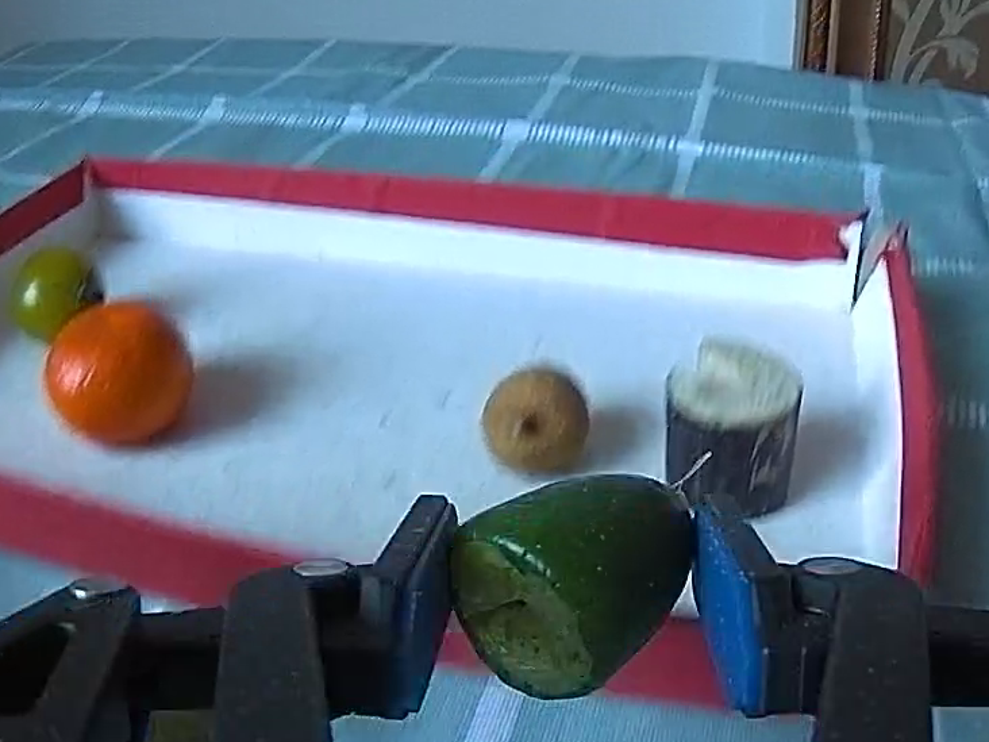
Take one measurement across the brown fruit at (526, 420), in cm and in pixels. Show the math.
True size ≈ 2.8 cm
Edges: (481, 420), (588, 420)
Apparent size = 588 − 481 = 107 px
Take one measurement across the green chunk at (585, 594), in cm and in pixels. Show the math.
True size ≈ 2.4 cm
Edges: (542, 487), (616, 670)
Apparent size = √((616 − 542)² + (670 − 487)²) = 197 px
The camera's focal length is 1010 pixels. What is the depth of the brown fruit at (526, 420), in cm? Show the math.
Distance = focal length × true size / apparent size = 1010 × 2.8 / 107 = 26.4 cm
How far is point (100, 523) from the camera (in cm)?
20.6
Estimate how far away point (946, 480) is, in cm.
27.0
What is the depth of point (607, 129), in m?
0.534
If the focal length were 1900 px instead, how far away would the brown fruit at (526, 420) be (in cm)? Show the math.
Distance = focal length × true size / apparent size = 1900 × 2.8 / 107 = 49.7 cm
